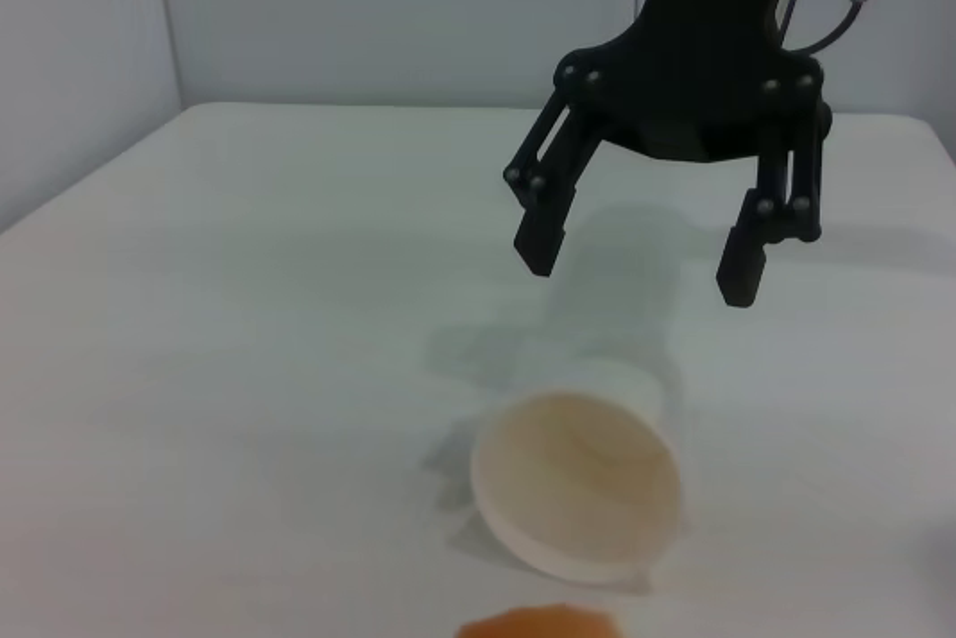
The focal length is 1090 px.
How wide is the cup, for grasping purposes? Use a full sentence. The breadth of the cup is about 7.6 cm.
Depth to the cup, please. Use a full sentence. The cup sits 41.3 cm from the camera.
